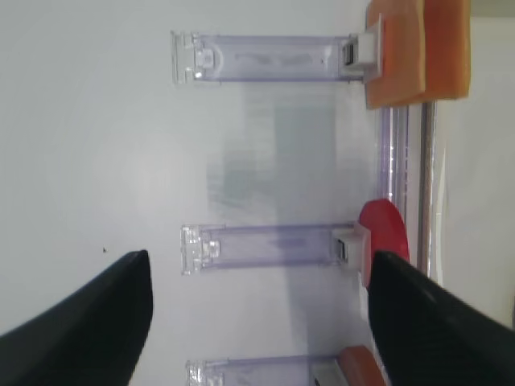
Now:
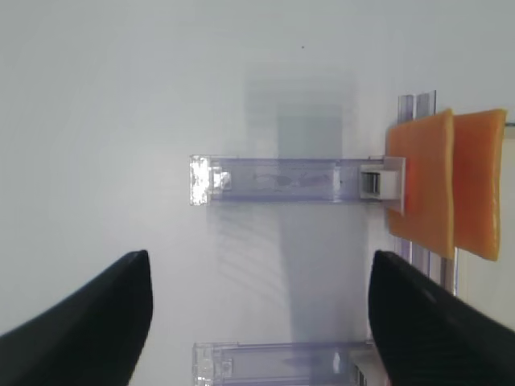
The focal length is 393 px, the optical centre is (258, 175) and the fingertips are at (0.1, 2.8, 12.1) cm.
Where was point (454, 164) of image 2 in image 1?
[425, 9]
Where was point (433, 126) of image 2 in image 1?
out of view
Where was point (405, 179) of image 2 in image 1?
[381, 41]
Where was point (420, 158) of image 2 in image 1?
[395, 16]
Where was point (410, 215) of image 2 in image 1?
[387, 77]
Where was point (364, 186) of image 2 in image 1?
[344, 62]
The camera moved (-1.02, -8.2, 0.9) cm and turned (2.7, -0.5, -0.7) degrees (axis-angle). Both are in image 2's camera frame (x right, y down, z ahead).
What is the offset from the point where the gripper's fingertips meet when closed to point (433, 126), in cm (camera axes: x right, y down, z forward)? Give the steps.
Same point in image 1: out of view, so can't triangulate
Depth by eye ≈ 23.8 cm
Right of the camera = (x - centre x) · depth / focal length = (433 - 258) · 23.8 / 393 = 10.6 cm
Down from the camera = (y - centre y) · depth / focal length = (126 - 175) · 23.8 / 393 = -3.0 cm
Offset = (right, down, depth) - fingertips = (10.6, -3.0, 23.8) - (0.1, 2.8, 12.1) = (10.5, -5.8, 11.7) cm
Between the fingers? no
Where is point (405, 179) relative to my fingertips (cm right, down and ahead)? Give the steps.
Same point in image 1: (381, 41)
Lens distortion: small
With the camera's turn undone = (381, 41) rotated by (-2.7, 0.5, 0.7) degrees = (384, 63)
Disparity in y = 63 - 179 = -116 px
Pixels from centre = 63 - 175 = -112 px
Depth = (focal length · move down - pixels from centre · move ahead) / disparity = (393 · (-8.2) - (-112) · 0.9) / (-116) = (-3222.6 - (-100.8)) / (-116) = -3121.8 / (-116) = 26.9 cm
Right of the camera = (x - centre x) · depth / focal length = (405 - 258) · 26.9 / 393 = 10.1 cm
Down from the camera = (y - centre y) · depth / focal length = (179 - 175) · 26.9 / 393 = 0.3 cm
Offset = (right, down, depth) - fingertips = (10.1, 0.3, 26.9) - (0.1, 2.8, 12.1) = (10.0, -2.5, 14.8) cm
Between the fingers? no
